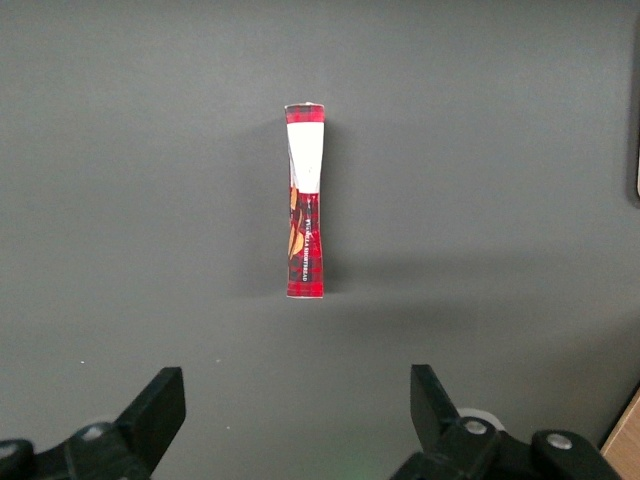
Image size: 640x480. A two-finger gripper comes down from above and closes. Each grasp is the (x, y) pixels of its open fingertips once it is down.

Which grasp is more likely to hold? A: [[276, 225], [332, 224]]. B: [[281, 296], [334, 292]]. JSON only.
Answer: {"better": "A", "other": "off_balance"}

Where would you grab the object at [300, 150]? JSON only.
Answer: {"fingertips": [[282, 205], [327, 205]]}

